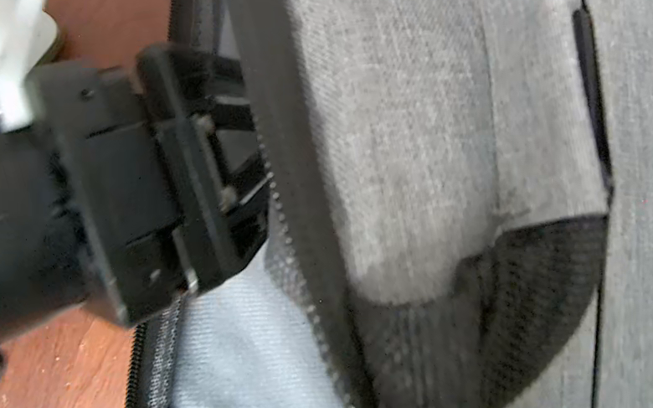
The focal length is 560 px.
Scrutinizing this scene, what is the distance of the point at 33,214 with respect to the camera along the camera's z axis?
0.162m

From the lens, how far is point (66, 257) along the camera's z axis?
16.6cm

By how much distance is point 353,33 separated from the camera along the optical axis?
0.346 feet

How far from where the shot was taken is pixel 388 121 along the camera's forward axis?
0.341ft

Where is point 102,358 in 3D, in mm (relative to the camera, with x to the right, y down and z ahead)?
(-90, 58, 271)

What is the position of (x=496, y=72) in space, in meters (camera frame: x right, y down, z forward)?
(0.035, -0.025, 0.109)

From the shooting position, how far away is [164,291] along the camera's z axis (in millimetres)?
168

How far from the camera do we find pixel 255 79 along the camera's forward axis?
0.097 m

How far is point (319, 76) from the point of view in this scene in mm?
102

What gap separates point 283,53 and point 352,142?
19 mm

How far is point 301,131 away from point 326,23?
22 mm

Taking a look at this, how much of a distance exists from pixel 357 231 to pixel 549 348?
0.141 feet

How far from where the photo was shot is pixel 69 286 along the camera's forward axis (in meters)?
0.169

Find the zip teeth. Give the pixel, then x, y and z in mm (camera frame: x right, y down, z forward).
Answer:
(334,370), at (2, 22, 86)

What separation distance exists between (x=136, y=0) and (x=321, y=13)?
0.216m
